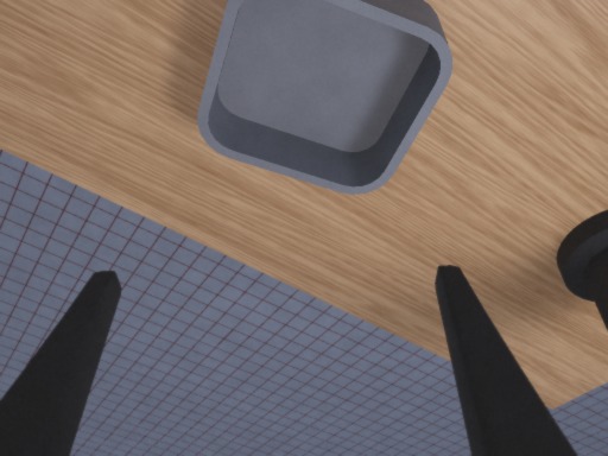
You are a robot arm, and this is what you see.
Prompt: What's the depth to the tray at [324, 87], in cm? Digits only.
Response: 33.9

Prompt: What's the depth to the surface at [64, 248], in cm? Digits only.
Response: 139.6

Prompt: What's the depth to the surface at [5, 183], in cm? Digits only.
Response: 125.7

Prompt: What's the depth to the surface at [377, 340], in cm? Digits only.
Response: 161.3

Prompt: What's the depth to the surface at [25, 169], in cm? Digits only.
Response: 122.8

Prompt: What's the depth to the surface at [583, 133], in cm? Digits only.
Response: 35.9

